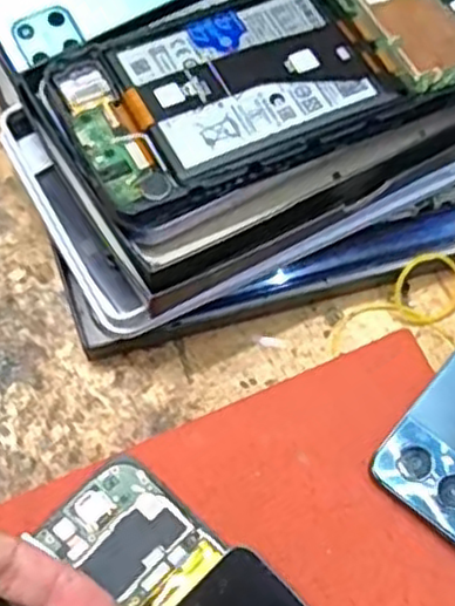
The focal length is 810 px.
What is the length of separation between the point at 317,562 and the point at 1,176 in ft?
0.667

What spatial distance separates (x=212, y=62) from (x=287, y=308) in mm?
97

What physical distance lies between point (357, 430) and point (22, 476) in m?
0.131

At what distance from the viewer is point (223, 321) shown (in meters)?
0.325

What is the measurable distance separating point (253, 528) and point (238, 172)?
0.424 ft

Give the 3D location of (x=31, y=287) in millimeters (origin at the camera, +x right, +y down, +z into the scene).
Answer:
(-79, -5, 332)

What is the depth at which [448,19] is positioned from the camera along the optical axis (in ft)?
1.036

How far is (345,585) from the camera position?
0.294m

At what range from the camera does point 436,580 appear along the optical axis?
29.8 cm

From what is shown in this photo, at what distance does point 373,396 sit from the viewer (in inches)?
12.66

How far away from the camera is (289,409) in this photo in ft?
1.046

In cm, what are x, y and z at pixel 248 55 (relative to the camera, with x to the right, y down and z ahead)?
(0.7, -8.5, 30.1)

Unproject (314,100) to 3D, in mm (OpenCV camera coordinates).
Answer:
(30, -68, 293)

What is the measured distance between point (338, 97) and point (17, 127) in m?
0.125

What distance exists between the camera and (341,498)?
1.003 ft

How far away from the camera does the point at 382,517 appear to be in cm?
30.5

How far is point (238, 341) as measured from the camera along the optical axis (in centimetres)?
33.1

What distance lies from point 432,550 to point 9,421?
0.170m
